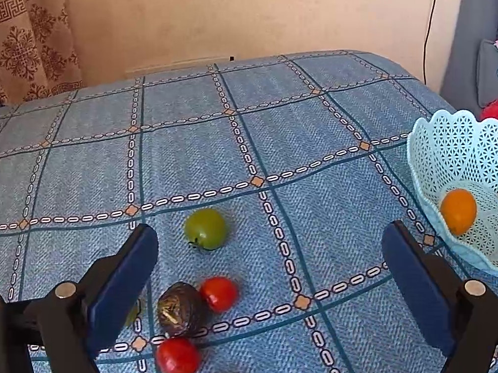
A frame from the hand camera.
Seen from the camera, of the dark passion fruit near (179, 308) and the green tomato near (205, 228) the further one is the green tomato.
